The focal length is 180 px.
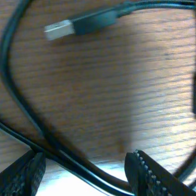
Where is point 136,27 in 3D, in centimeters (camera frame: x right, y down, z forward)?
(2.1, -3.9, 9.9)

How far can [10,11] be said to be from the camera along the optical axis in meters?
0.086

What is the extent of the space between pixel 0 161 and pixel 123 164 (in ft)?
0.230

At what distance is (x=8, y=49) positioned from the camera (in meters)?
0.088

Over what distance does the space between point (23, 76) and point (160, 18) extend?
8.2cm

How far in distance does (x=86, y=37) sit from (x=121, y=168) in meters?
0.078

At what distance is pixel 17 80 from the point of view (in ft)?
0.297

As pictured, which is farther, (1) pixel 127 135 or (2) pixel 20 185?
(1) pixel 127 135

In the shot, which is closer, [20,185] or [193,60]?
[20,185]

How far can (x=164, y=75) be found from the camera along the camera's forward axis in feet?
0.346

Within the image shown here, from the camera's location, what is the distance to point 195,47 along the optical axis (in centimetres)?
10.7

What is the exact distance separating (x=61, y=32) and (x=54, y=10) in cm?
1.2

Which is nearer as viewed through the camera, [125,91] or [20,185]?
[20,185]

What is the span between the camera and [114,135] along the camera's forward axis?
10.4 centimetres

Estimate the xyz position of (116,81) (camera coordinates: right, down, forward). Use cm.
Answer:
(1.0, -0.9, 10.0)

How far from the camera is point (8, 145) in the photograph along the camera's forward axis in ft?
0.305

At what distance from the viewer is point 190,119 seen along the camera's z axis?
0.367ft
